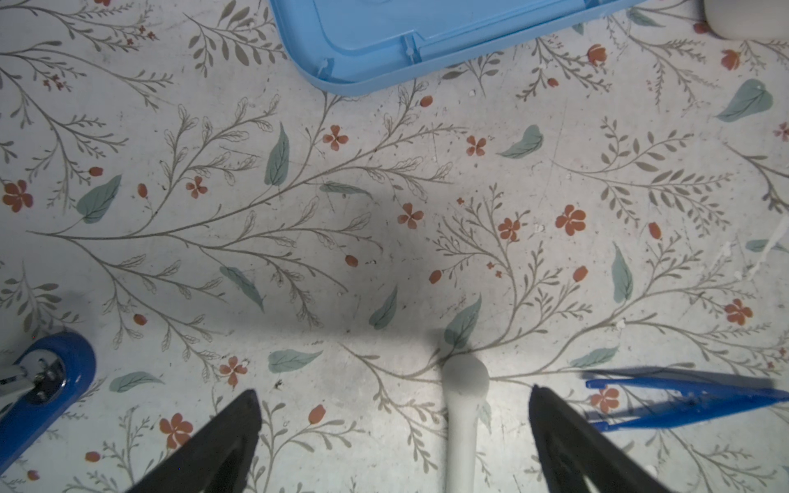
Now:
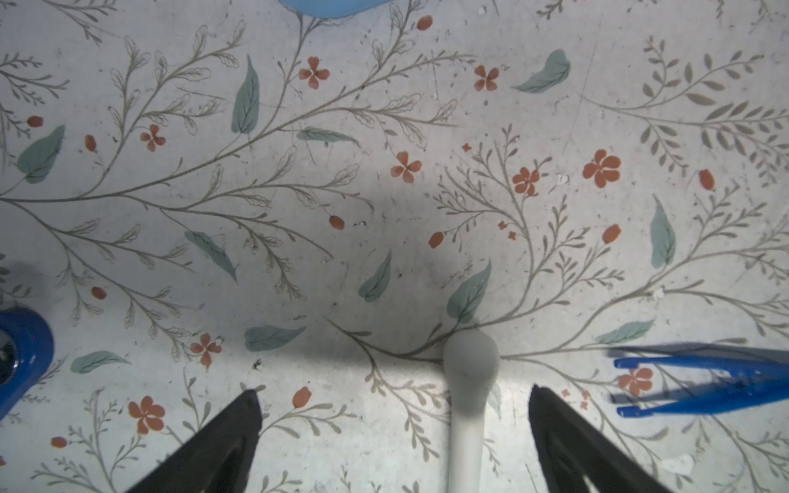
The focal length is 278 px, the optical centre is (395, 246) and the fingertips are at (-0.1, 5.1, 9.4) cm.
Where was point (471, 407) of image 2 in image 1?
[466, 422]
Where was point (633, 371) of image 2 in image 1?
[603, 391]
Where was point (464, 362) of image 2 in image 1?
[459, 383]
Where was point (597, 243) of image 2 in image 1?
[569, 281]
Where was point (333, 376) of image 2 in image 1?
[345, 395]
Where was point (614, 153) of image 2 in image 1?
[580, 208]
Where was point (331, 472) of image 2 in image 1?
[341, 483]
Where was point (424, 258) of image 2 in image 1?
[425, 292]
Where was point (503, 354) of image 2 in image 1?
[492, 376]
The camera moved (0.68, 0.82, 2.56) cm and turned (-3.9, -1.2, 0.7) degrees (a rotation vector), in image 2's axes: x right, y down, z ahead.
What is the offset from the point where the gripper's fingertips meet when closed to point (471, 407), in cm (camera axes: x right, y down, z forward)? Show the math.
In image 1: (466, 422)
Lens distortion: small, but non-square pixels can throw off triangulation
Depth by eye ~ 13.1 cm
Right of the camera ~ 3.6 cm
Down from the camera ~ 7.1 cm
From the fingertips = (right, down, depth) - fingertips = (3.6, 7.1, 13.1) - (-0.1, 5.1, 9.4) = (3.7, 2.0, 3.7) cm
Between the fingers? no
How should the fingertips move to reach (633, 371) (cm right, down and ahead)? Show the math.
In image 1: (603, 391)
Lens distortion: small
Without the rotation = (603, 391) rotated by (3.9, 1.2, -0.7) degrees = (607, 367)
Disparity in x = 607 - 633 = -26 px
Pixels from centre = 607 - 395 = 212 px
Depth = (focal length * move right - pixels from centre * move ahead) / disparity = (278 * 0.68 - 212 * 2.56) / (-26) = (189.04 - 542.72) / (-26) = -353.68 / (-26) = 13.6 cm
Right of the camera ~ 11.7 cm
Down from the camera ~ 5.7 cm
From the fingertips = (right, down, depth) - fingertips = (11.7, 5.7, 13.6) - (-0.1, 5.1, 9.4) = (11.8, 0.6, 4.2) cm
Between the fingers? no
